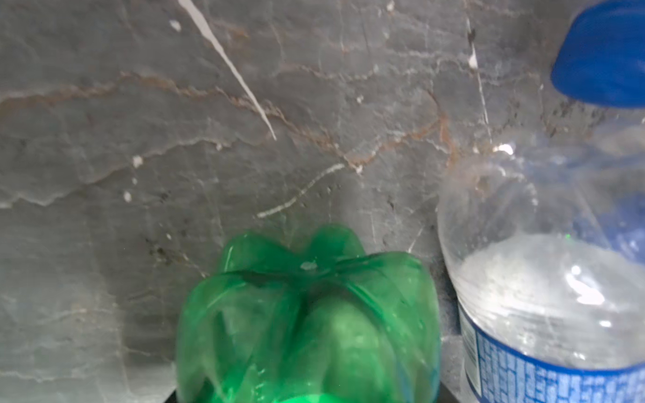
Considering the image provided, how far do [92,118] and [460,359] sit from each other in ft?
0.548

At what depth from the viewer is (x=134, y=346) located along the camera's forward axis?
0.095m

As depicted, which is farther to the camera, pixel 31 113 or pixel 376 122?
pixel 376 122

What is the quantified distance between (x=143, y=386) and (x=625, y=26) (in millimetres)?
173

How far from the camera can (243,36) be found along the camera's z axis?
0.088 m

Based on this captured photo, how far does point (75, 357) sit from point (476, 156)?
15.1 centimetres

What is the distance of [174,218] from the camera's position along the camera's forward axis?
91mm

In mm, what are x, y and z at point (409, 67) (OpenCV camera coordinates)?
(29, -42, 107)

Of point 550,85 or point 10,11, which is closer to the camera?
point 10,11

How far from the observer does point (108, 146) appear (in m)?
0.082

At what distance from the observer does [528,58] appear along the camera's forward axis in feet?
0.405

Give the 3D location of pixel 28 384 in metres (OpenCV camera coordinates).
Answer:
(-0.086, 0.050, 0.087)

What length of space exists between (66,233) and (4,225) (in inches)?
0.52

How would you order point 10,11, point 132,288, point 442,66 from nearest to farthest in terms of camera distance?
point 10,11
point 132,288
point 442,66

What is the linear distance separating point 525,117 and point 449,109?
0.038m

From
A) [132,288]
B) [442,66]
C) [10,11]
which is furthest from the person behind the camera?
[442,66]

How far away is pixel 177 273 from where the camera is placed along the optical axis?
0.095 m

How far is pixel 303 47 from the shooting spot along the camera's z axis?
94 millimetres

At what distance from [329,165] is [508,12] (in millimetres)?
83

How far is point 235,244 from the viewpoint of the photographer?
9.8cm

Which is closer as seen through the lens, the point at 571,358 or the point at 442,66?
the point at 571,358

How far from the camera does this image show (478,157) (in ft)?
0.412

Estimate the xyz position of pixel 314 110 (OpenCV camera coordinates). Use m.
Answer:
(-0.003, -0.027, 0.099)
